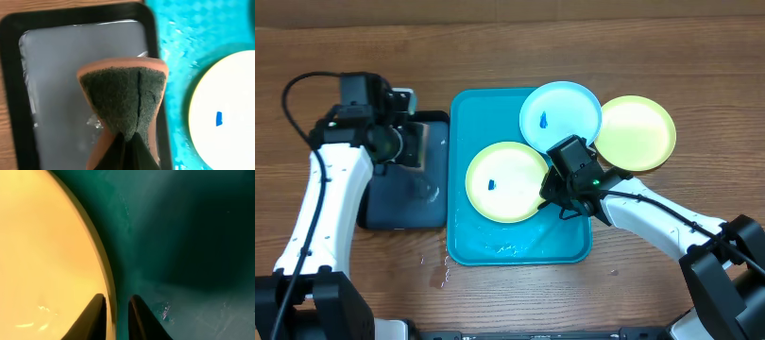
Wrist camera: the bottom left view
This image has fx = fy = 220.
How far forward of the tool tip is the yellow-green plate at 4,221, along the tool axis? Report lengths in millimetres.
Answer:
50mm
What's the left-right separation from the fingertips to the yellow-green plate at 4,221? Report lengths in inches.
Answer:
left 2.7in
